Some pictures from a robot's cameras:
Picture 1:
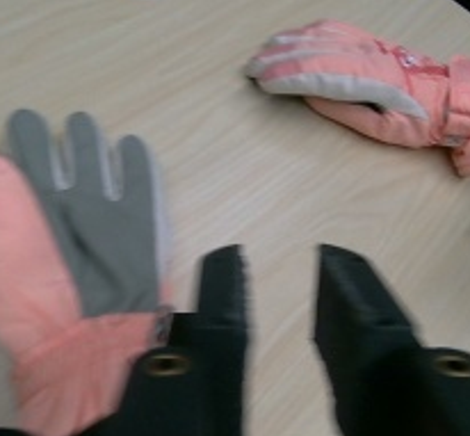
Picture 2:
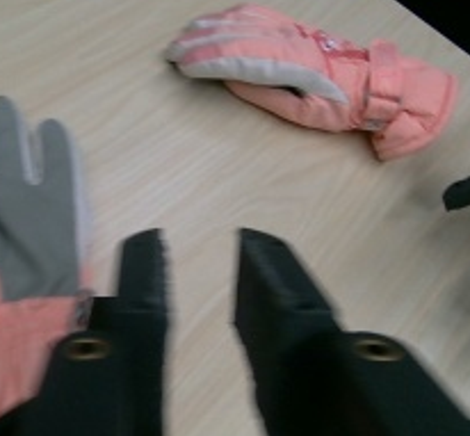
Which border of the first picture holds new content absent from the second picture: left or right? left
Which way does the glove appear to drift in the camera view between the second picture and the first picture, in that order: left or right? right
